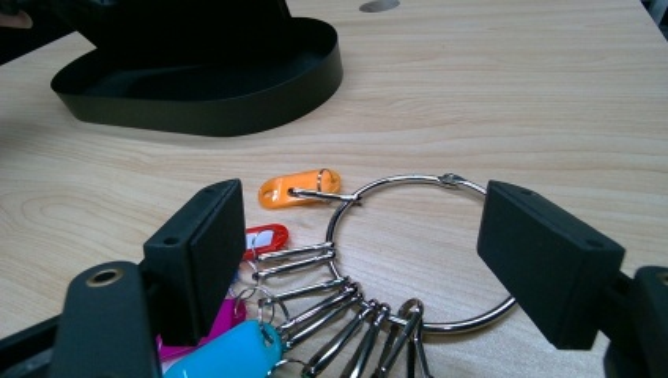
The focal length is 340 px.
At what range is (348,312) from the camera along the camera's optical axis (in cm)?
13.7

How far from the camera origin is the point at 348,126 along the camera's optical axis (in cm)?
23.6

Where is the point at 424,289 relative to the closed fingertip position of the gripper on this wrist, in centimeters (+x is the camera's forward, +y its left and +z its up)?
(2.8, -2.9, -3.5)

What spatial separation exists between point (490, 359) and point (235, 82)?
29.2cm

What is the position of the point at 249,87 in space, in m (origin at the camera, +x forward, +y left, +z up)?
(0.303, 0.074, 0.090)

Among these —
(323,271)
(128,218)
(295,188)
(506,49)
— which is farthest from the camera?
(506,49)

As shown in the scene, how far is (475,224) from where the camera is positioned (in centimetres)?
16.0

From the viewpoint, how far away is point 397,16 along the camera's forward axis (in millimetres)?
377

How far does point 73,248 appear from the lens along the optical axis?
0.639 ft

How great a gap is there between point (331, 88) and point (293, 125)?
0.152 feet

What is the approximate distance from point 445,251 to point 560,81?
0.556 feet

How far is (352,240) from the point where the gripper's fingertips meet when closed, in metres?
0.056

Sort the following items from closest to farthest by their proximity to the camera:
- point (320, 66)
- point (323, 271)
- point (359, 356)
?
point (359, 356) → point (323, 271) → point (320, 66)

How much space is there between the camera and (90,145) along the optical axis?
0.921 feet

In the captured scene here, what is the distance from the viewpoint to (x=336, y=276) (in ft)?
0.483

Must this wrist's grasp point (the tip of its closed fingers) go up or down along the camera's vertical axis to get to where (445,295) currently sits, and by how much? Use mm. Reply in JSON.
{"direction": "down", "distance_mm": 36}

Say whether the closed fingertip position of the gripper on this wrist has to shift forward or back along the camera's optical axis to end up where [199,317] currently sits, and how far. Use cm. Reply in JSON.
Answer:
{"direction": "back", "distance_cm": 4.1}

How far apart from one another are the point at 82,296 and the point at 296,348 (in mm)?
88

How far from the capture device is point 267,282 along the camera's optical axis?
15.5 centimetres

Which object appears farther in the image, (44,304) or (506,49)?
(506,49)

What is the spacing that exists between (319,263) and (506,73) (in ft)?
0.674

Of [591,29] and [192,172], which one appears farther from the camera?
[591,29]

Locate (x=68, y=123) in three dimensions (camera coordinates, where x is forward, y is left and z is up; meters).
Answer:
(0.318, 0.248, 0.061)

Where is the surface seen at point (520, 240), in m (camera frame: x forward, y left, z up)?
(0.080, -0.044, -0.012)

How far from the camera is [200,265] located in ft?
0.234

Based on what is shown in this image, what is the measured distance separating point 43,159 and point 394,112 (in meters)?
0.283

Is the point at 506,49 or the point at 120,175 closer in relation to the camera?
the point at 120,175
